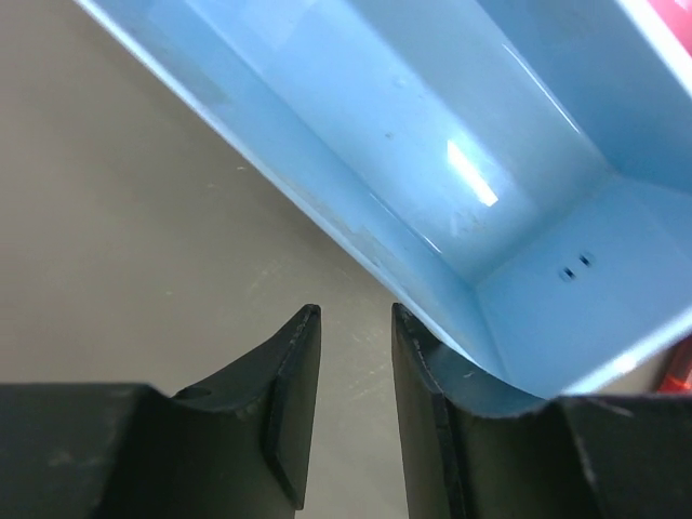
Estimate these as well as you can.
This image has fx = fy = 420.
Find the depth of the point at (172, 252).
A: 4.5 in B: 6.9 in
-> B
Find the depth of the point at (488, 38).
A: 5.5 in B: 7.9 in
-> A
Find the depth of the point at (263, 53).
A: 2.6 in B: 5.7 in C: 12.5 in
-> B
Find the depth of the point at (125, 234).
A: 6.9 in B: 4.0 in
-> A
Find the depth of the point at (39, 172).
A: 11.6 in B: 6.6 in
-> B
Find the depth of the point at (336, 141).
A: 3.8 in B: 2.4 in C: 6.1 in
-> C
Please determine how far apart the point at (125, 234) and the point at (263, 53) are.
A: 2.1 in B: 3.6 in
-> B
